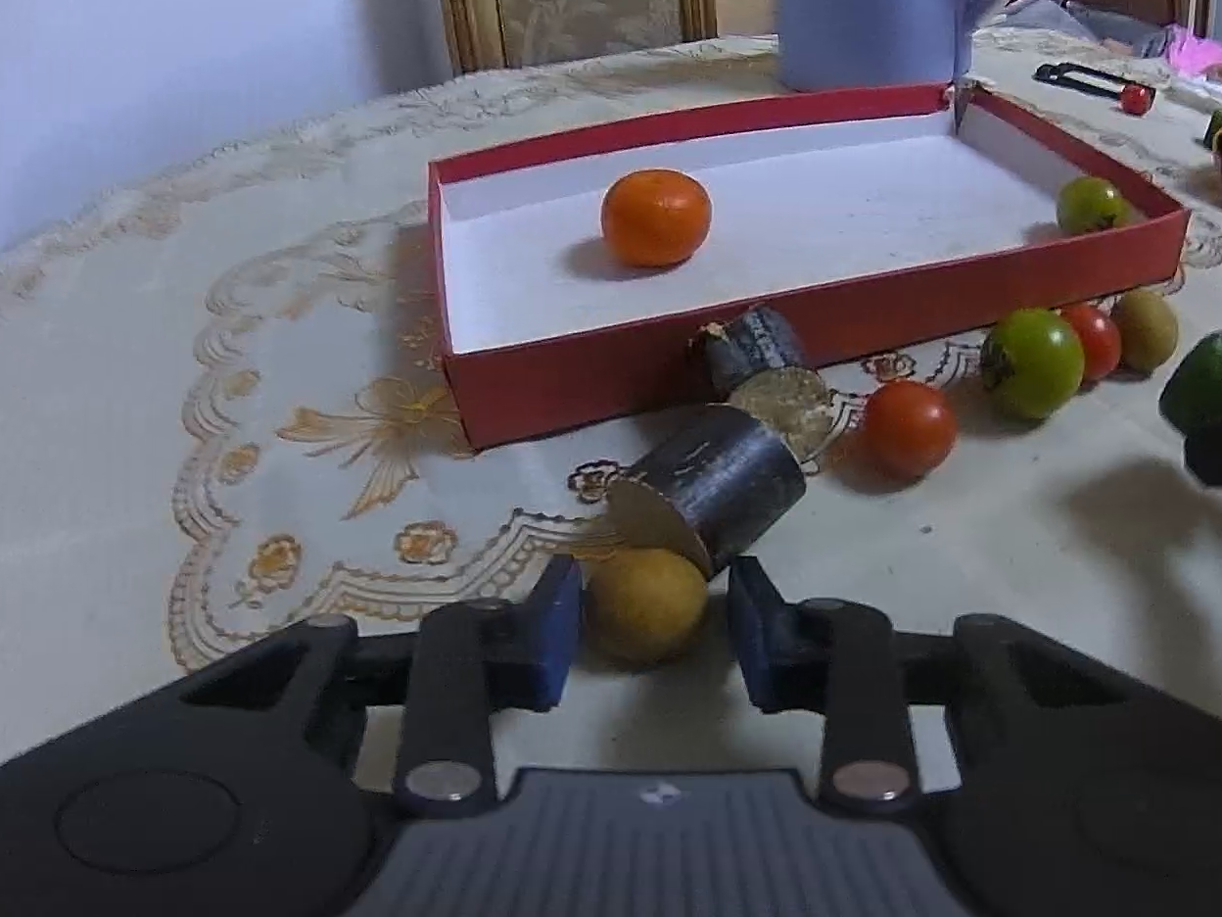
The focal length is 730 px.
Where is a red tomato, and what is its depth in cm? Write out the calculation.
Pixel: (910, 422)
Edge pixels: (899, 477), (918, 382)
Size in pixels = √((918 − 899)² + (477 − 382)²) = 97 px
Actual size ≈ 2.7 cm
Distance from the camera = focal length × actual size ÷ size in pixels = 730 × 2.7 ÷ 97 = 20.3 cm
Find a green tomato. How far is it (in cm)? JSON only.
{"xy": [1034, 361], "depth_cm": 19.5}
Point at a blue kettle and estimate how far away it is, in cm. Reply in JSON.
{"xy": [876, 2], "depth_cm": 44.4}
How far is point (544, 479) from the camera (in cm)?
20.7
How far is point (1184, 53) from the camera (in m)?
1.223
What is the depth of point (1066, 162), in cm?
33.2
